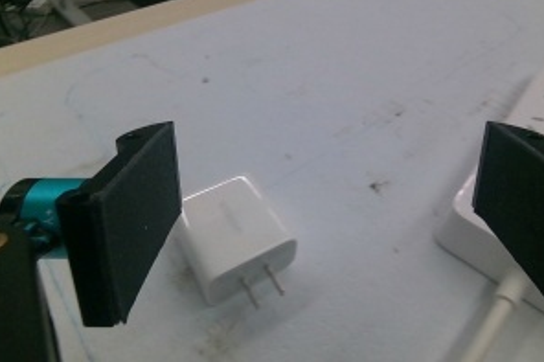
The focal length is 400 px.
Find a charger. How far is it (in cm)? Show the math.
Location: (238, 239)
Edges: (213, 187), (255, 281)
Size in the image = √((255 - 213)² + (281 - 187)²) = 103 px
Real size ≈ 4.9 cm
Distance = focal length × real size / size in the image = 400 × 4.9 / 103 = 19.0 cm
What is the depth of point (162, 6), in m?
0.375
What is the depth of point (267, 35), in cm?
34.9
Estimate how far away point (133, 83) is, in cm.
29.2
